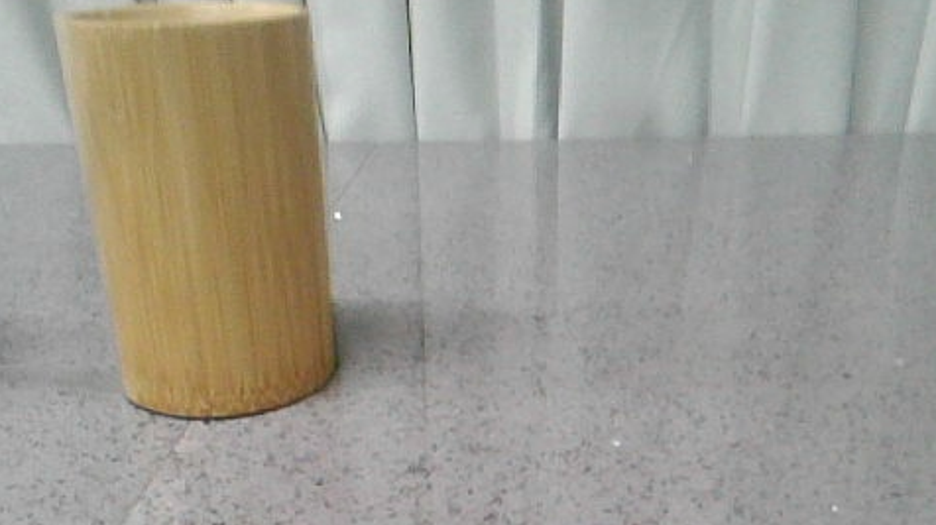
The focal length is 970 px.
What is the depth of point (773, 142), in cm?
71.0
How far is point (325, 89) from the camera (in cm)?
73.7
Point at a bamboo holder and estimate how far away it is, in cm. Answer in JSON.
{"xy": [191, 95], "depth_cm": 29.5}
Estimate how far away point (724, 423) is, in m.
0.330
